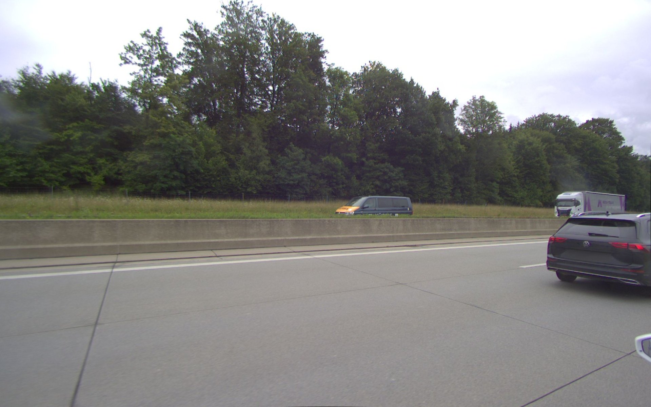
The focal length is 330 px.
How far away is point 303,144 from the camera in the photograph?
6001 centimetres

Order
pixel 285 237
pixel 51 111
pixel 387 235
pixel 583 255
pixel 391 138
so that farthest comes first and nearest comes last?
pixel 391 138
pixel 51 111
pixel 387 235
pixel 285 237
pixel 583 255

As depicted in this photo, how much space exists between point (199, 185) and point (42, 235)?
37.7 m

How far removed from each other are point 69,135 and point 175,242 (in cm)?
3903

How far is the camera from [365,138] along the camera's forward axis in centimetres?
6067

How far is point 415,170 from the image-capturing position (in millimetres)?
64322

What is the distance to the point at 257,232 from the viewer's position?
11.1 m

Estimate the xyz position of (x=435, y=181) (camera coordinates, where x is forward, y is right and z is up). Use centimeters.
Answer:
(6601, 2120, 460)

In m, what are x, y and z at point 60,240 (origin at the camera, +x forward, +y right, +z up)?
(8.51, -6.83, -0.85)

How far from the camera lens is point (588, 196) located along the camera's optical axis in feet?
155

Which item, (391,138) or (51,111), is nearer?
(51,111)

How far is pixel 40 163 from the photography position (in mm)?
36728

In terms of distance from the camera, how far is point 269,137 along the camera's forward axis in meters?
60.8

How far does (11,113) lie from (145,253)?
46.2 m

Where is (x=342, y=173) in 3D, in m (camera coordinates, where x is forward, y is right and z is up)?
(59.49, 2.64, 5.64)

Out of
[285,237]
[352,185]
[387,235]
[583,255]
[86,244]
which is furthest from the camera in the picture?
[352,185]

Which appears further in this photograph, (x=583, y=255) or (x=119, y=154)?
(x=119, y=154)

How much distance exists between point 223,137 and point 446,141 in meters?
41.3

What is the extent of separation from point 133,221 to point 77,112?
4301cm

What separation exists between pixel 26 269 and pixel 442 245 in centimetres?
1194

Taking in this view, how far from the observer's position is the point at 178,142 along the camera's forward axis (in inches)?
1590

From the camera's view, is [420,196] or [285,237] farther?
[420,196]

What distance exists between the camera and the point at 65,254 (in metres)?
8.50
